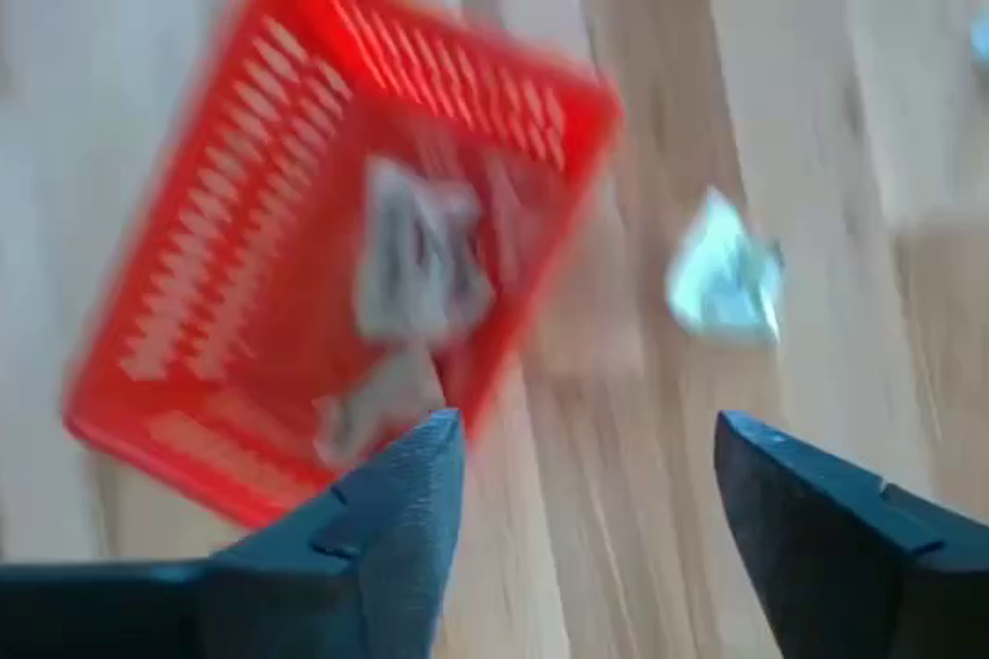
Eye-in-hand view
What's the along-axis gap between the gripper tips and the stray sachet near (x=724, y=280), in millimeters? About 90 mm.
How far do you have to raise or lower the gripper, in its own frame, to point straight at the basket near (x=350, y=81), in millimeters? Go 65 mm up.
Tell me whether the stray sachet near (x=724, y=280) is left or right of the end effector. For the stray sachet near (x=724, y=280), it's right.
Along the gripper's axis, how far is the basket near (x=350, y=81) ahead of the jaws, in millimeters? Approximately 131 mm.
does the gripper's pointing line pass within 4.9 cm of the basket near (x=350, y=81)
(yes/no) No
